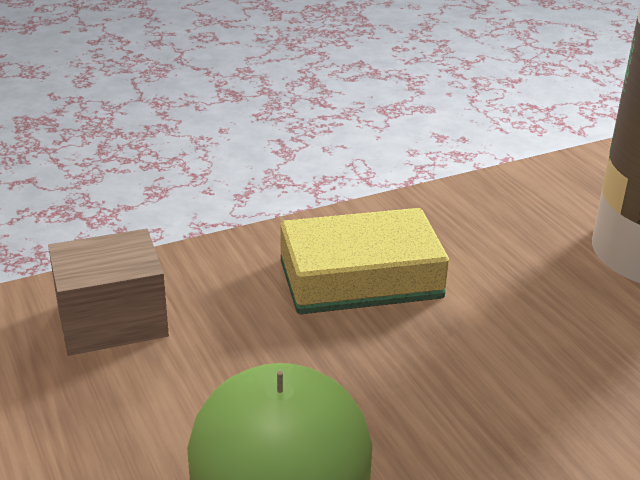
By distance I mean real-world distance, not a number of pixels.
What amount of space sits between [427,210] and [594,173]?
14.1 centimetres

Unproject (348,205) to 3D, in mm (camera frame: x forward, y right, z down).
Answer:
(693, 20, -24)

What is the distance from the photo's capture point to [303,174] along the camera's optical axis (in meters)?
2.271

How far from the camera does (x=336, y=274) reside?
1.893 ft

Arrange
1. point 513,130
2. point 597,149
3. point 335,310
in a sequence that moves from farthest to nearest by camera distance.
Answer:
point 513,130, point 597,149, point 335,310

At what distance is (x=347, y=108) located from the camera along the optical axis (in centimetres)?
255.9

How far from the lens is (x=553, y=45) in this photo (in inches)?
115.55

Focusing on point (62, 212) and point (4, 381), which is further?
point (62, 212)

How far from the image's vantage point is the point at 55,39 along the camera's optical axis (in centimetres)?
290.0

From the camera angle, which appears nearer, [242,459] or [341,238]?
[242,459]

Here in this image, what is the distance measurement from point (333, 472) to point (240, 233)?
277 millimetres

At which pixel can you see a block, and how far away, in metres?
(109, 291), 0.540 metres

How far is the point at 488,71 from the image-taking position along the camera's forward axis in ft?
9.087

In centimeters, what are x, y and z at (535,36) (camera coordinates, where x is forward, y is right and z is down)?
(299.1, 64.8, -61.2)

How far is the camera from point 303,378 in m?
0.432

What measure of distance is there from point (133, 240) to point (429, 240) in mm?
177

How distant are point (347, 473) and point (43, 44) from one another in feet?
8.749

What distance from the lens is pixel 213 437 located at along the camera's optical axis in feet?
1.364
